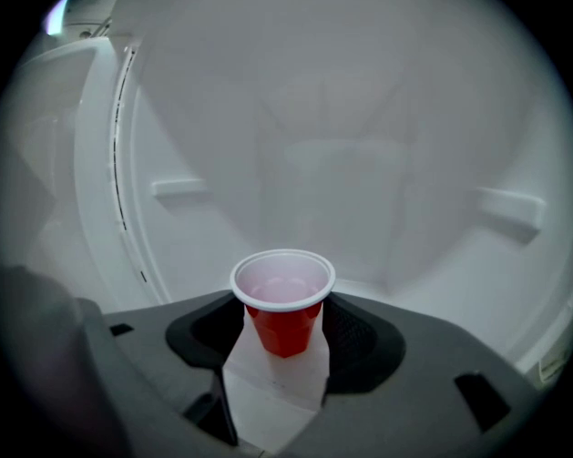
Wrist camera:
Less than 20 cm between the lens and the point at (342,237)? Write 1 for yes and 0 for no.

0

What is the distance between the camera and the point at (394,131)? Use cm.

18.1

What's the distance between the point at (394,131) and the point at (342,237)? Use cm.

23.6

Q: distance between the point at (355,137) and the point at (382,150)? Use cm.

5.5

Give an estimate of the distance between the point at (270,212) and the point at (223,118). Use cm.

28.2

